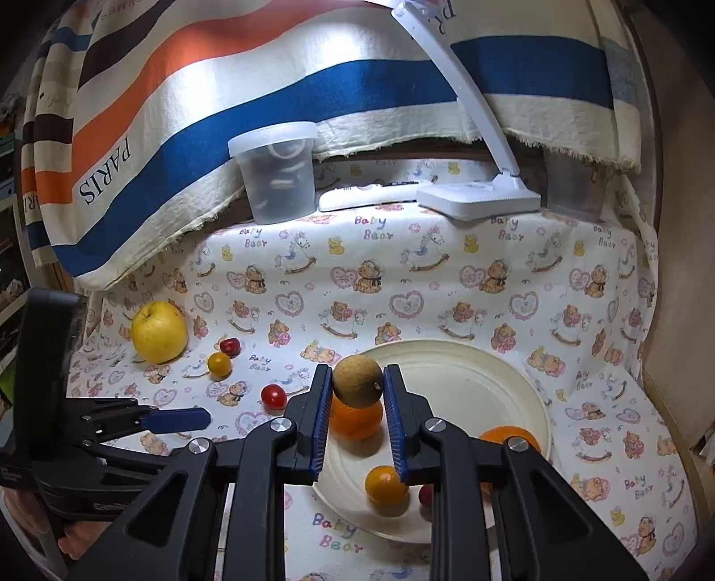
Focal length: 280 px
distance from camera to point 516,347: 27 centimetres.
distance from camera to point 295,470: 6 centimetres.
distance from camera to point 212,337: 34 centimetres.
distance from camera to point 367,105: 24 centimetres.
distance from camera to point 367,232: 26 centimetres.
